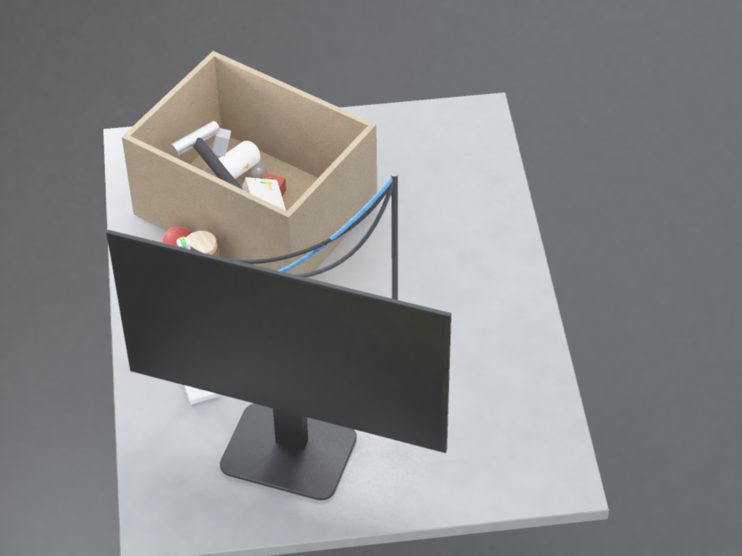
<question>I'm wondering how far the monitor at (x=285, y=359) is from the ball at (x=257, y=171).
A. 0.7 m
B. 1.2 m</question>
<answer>A</answer>
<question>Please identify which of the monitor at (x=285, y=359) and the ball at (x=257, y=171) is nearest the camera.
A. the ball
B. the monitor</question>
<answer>B</answer>
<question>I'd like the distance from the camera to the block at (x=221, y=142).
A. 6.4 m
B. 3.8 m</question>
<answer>B</answer>
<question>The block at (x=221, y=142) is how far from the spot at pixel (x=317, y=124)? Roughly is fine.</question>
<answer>0.2 m</answer>
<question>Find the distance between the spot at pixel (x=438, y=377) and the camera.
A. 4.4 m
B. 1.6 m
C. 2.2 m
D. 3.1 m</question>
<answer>D</answer>
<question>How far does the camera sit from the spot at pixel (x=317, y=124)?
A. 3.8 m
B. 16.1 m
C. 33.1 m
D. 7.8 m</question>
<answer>A</answer>
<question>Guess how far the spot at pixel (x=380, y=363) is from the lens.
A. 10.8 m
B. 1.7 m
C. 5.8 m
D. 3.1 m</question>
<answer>D</answer>
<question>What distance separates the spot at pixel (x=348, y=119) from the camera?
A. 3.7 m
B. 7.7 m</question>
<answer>A</answer>
